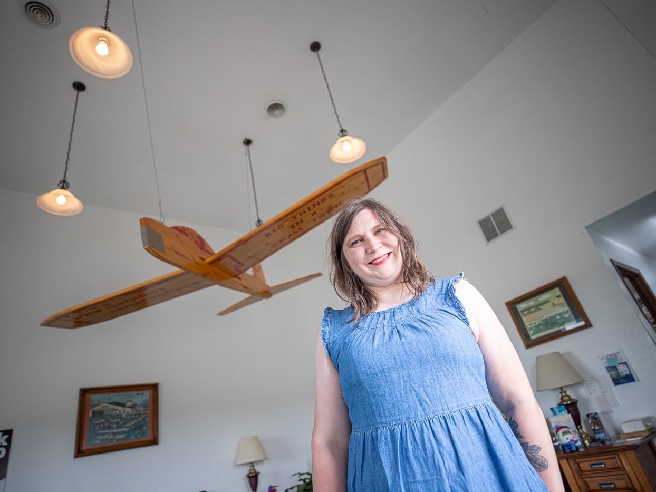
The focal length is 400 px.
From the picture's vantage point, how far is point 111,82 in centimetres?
382

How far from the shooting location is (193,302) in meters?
5.52

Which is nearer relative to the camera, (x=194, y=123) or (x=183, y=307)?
(x=194, y=123)

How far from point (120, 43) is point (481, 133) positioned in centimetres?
362

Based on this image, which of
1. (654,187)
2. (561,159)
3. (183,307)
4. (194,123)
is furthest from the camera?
(183,307)

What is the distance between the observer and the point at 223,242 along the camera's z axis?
643cm

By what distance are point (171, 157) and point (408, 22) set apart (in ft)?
10.2

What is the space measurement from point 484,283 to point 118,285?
4364 mm

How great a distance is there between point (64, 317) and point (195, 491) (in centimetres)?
254

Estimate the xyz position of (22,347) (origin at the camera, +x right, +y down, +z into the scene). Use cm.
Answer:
(-315, 105, 411)

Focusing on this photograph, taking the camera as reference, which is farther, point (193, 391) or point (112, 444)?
point (193, 391)

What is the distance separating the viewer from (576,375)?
3.23 m

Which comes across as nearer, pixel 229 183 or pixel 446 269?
pixel 446 269

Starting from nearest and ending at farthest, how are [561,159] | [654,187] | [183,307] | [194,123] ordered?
[654,187]
[561,159]
[194,123]
[183,307]

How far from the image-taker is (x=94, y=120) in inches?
165

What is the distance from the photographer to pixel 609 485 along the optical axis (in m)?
2.78

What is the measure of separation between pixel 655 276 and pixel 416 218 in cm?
285

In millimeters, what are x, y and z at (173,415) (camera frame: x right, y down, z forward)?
(-1823, 2001, 4716)

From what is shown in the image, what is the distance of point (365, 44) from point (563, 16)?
1896 millimetres

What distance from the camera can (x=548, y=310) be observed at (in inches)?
143

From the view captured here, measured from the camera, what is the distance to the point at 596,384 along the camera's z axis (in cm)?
326

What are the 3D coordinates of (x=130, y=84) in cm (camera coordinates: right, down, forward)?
(-193, -158, 390)

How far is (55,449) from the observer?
3.88 m
